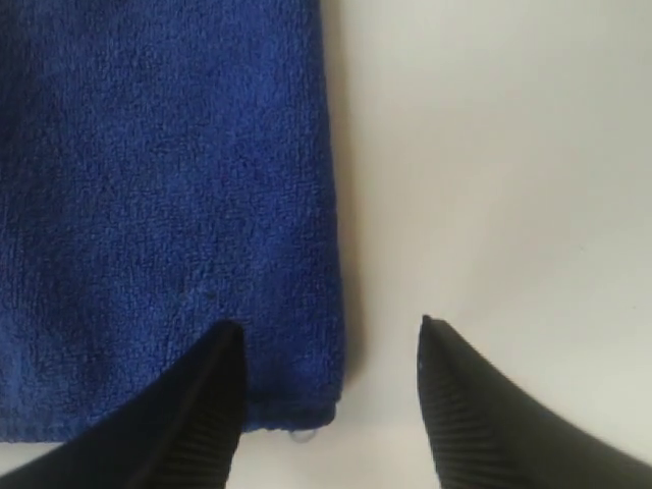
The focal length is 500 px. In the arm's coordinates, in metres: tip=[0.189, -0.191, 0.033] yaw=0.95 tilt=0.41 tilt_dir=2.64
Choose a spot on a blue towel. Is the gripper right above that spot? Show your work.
Blue towel: pixel (168, 193)
Where the gripper would land: (333, 342)
Offset right in the image ≈ -0.047 m
Offset up in the image ≈ 0.041 m
Image right, in the arm's axes = (cos(yaw), sin(yaw)) = (cos(0.95), sin(0.95)) = (0.582, 0.813)
Image up, in the arm's axes = (-sin(yaw), cos(yaw)) = (-0.813, 0.582)
Move = offset right · image right + offset up · image up = -0.047 · (0.582, 0.813) + 0.041 · (-0.813, 0.582) = (-0.061, -0.014) m
New position = tip + move = (0.189, -0.191) + (-0.061, -0.014) = (0.128, -0.205) m
Distance to move = √((-0.061)² + (-0.014)²) = 0.063 m
Lined up (within 0.02 m)? 0.063 ≥ 0.02, so no
